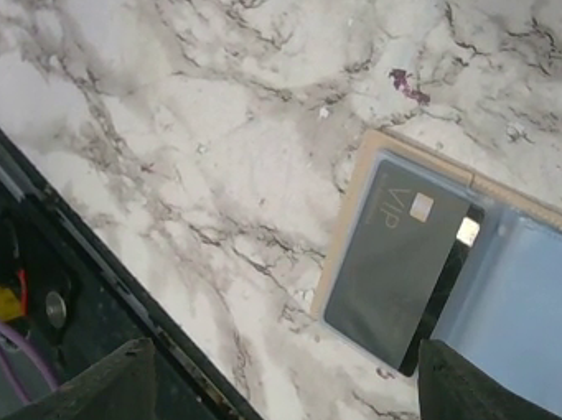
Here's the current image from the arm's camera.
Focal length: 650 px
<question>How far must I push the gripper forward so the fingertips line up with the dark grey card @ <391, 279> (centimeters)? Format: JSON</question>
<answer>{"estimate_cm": 10.5}</answer>
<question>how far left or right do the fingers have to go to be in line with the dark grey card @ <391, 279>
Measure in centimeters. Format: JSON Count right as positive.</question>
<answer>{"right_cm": 4.3}</answer>
